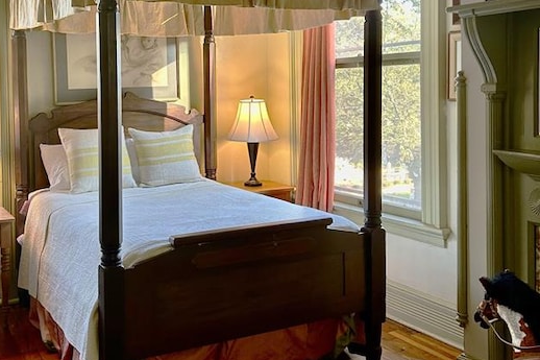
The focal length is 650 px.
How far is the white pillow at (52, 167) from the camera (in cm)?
420.7
